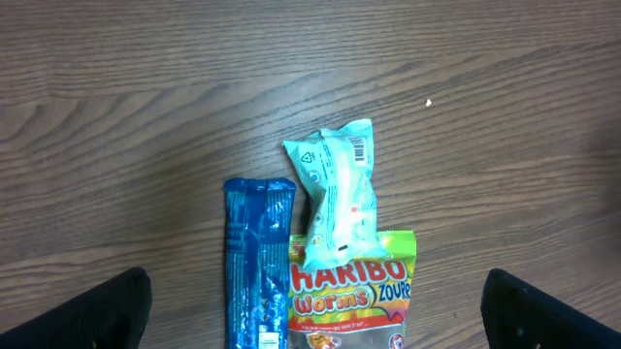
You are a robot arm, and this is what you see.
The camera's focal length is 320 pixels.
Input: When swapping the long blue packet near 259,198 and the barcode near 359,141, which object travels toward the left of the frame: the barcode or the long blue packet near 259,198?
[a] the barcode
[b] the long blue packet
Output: a
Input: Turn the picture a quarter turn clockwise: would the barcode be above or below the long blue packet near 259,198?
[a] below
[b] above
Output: a
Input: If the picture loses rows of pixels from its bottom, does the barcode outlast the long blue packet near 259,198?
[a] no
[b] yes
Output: b
